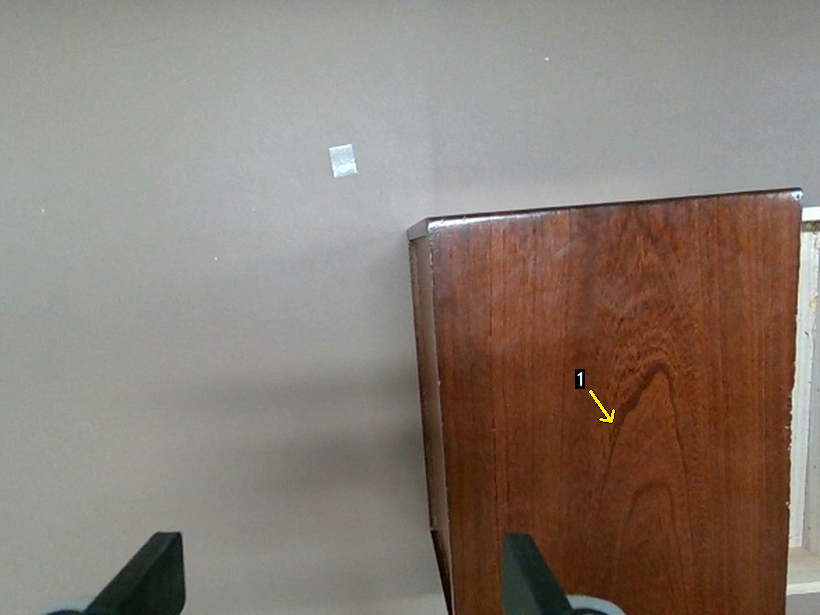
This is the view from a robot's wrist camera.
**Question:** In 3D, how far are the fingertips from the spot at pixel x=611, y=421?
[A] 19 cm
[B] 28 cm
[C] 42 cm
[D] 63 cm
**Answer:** [B] 28 cm

